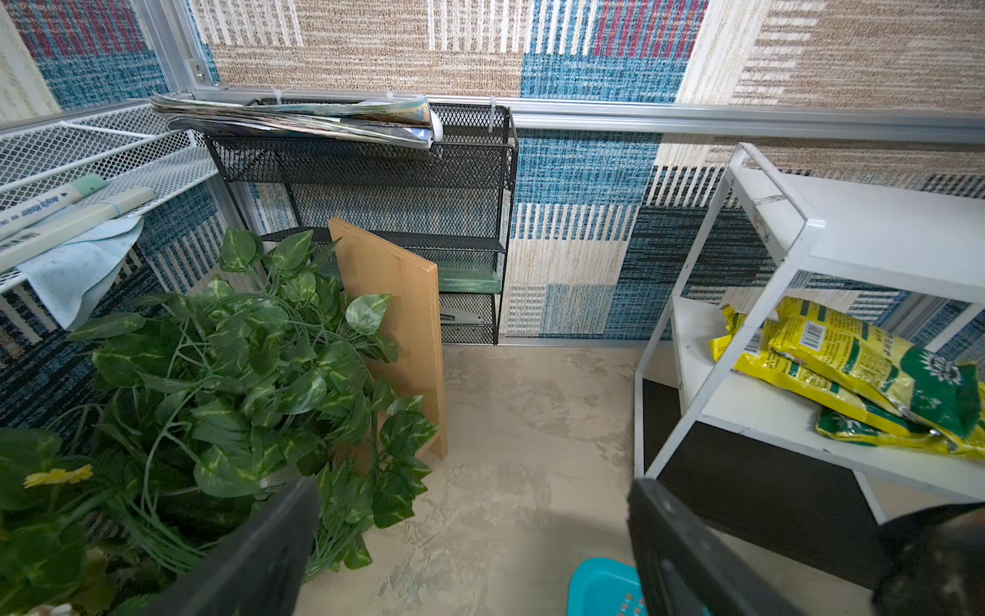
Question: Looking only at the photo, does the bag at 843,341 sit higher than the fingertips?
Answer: Yes.

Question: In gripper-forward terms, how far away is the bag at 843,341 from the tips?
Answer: Roughly 0.224 metres.

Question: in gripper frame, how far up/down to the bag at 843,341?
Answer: It's 0.101 metres down.

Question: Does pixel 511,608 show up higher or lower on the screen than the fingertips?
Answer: Pixel 511,608 is lower in the photo.

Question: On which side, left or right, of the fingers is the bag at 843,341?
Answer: Hmm, right.

